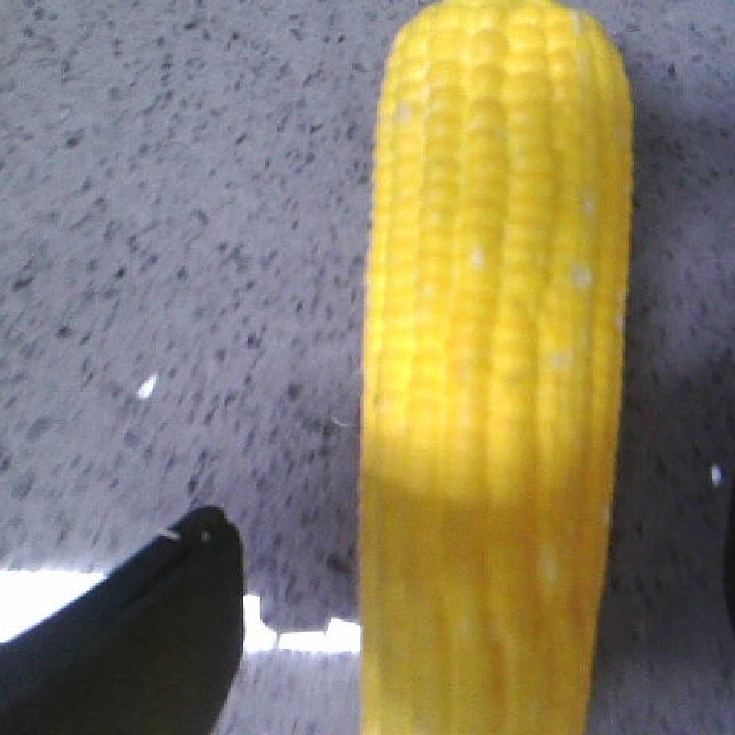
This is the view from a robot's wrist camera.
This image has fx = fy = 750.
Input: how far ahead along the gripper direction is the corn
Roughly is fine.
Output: approximately 2 centimeters
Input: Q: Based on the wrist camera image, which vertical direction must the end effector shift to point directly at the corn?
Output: up
